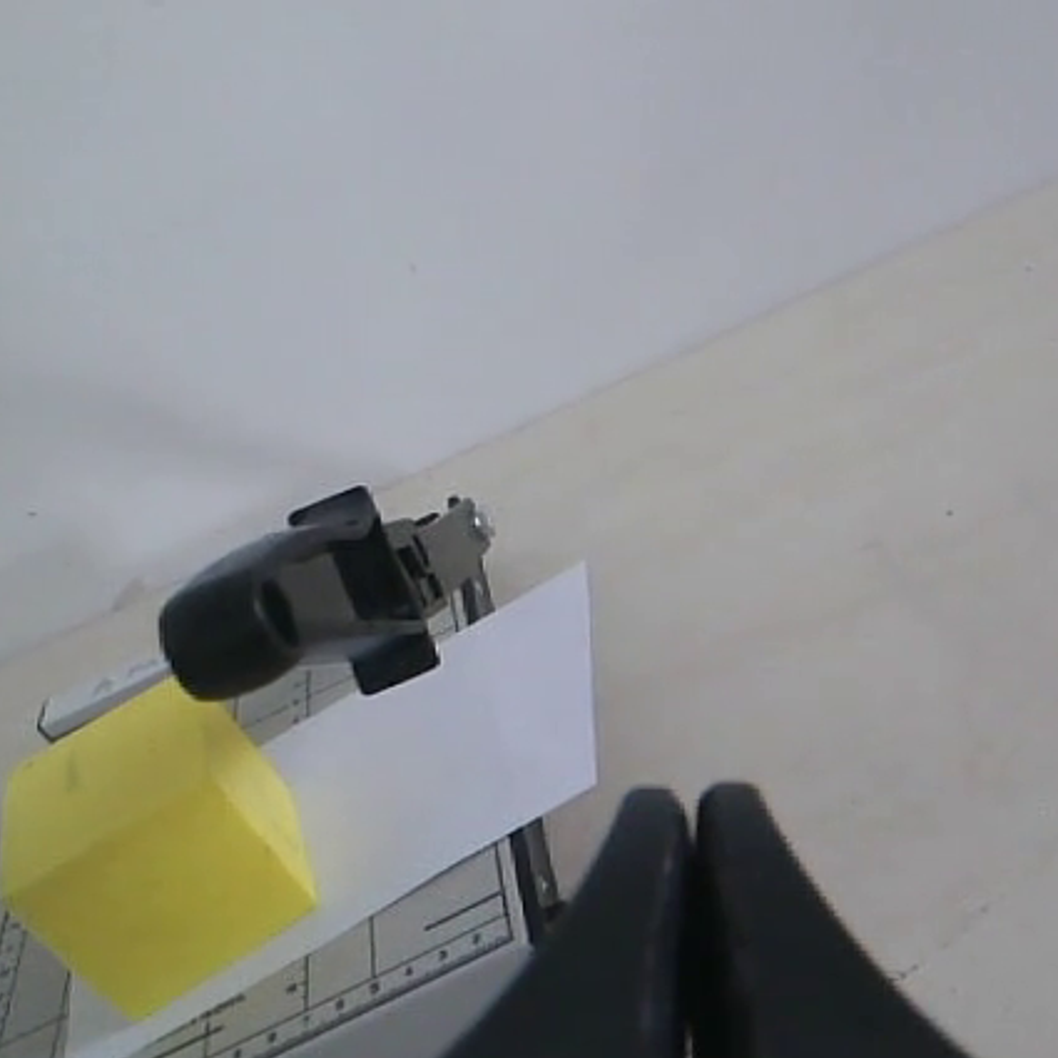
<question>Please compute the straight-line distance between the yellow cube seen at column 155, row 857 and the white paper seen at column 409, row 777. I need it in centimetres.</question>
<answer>approx 8.2 centimetres</answer>
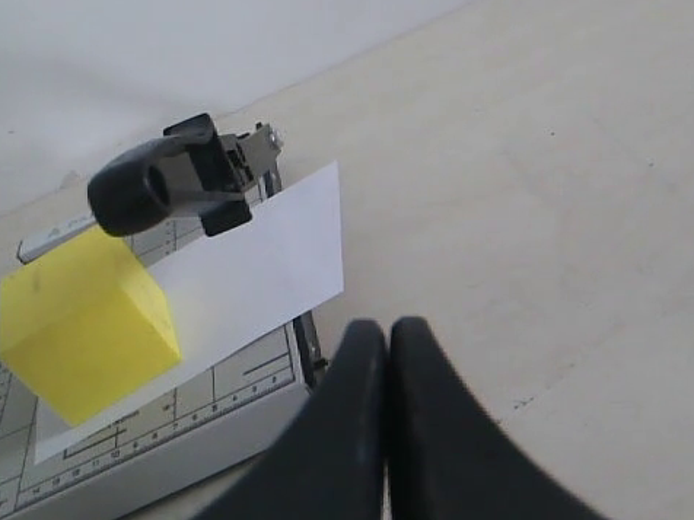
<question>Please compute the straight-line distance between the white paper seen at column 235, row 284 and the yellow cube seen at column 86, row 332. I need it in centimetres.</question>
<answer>approx 8.3 centimetres</answer>
